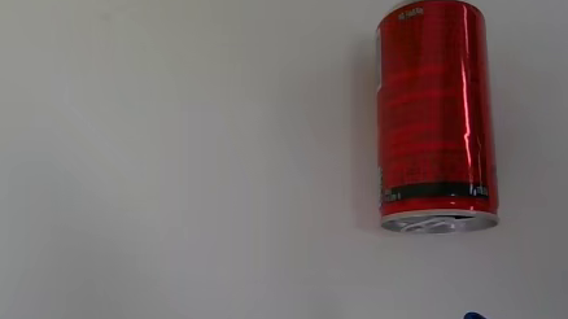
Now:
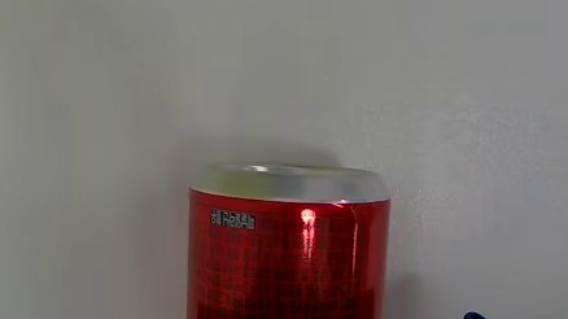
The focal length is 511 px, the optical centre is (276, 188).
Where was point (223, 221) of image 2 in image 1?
[405, 15]
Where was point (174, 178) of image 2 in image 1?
[355, 52]
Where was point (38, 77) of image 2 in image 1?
[278, 7]
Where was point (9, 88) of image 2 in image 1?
[262, 14]
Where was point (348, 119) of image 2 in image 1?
hidden
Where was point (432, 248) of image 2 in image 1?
[514, 79]
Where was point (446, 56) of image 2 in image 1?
out of view
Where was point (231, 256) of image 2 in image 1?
[411, 29]
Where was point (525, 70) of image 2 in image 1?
out of view
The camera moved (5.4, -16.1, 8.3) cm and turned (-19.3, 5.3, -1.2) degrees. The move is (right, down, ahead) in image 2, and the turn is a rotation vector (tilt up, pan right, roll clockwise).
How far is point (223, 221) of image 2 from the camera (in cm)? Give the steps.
Match in image 1: (405, 15)
Lens distortion: small
Corrected for the turn = (405, 15) rotated by (19.3, -5.3, 1.2) degrees = (382, -201)
Disparity in y = -201 - 221 = -422 px
Pixels from centre = -201 - 188 = -389 px
Depth = (focal length * move down - pixels from centre * move ahead) / disparity = (511 * (-16.1) - (-389) * 8.3) / (-422) = (-8227.1 - (-3228.7)) / (-422) = -4998.4 / (-422) = 11.8 cm
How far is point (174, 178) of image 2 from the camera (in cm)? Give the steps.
Match in image 1: (355, 52)
Lens distortion: small
Corrected for the turn = (355, 52) rotated by (19.3, -5.3, 1.2) degrees = (321, -155)
Disparity in y = -155 - 178 = -333 px
Pixels from centre = -155 - 188 = -343 px
Depth = (focal length * move down - pixels from centre * move ahead) / disparity = (511 * (-16.1) - (-343) * 8.3) / (-333) = (-8227.1 - (-2846.9)) / (-333) = -5380.2 / (-333) = 16.2 cm
